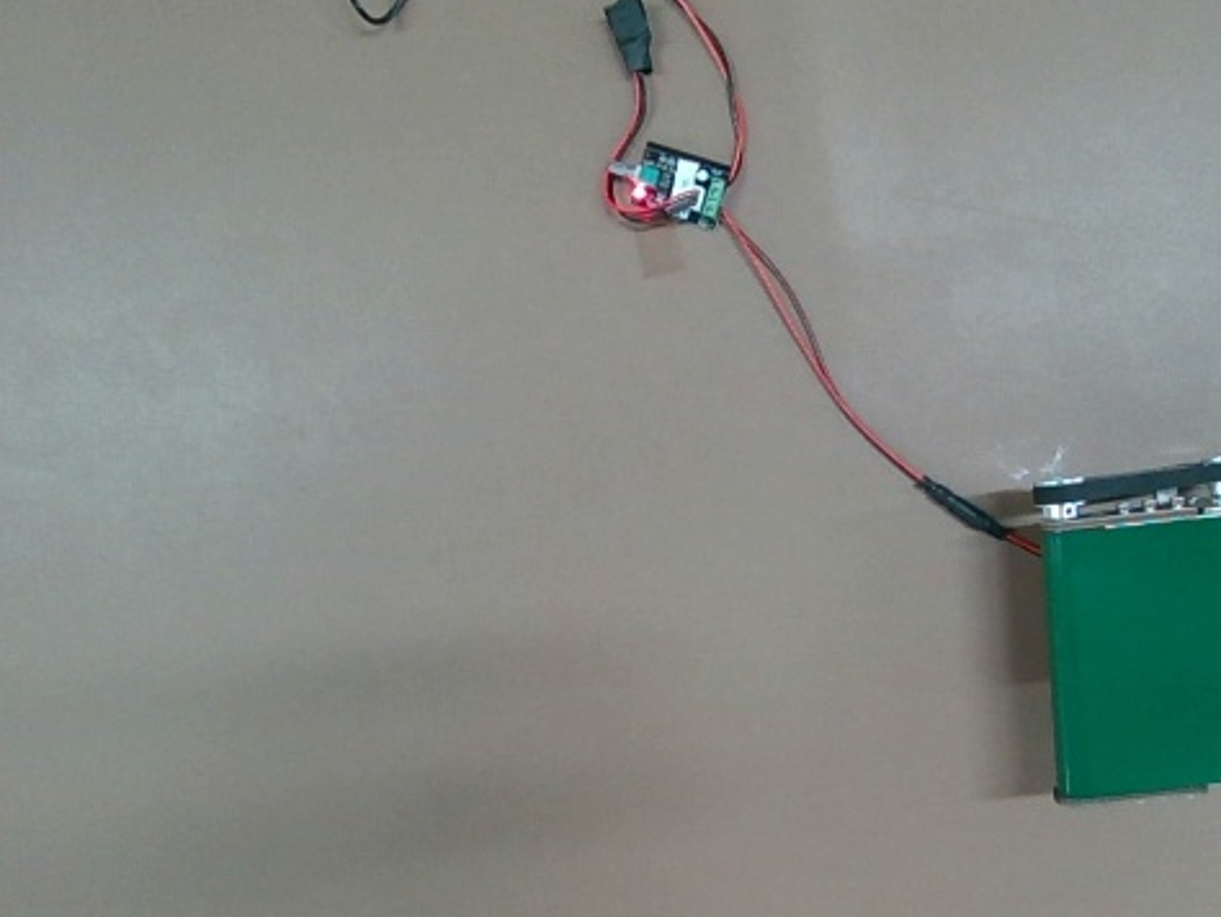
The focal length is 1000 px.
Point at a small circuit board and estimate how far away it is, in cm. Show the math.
Pixel: (673, 173)
Endpoints: (640, 173), (723, 199)
Apparent span = sqrt((723 - 640)**2 + (199 - 173)**2) = 87 px
Actual span ~ 4.9 cm
Distance from the camera = focal length * actual span / apparent span = 1000 * 4.9 / 87 = 56.3 cm
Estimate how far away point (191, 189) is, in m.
0.561
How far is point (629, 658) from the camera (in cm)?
60.6
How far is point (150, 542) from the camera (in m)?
0.594
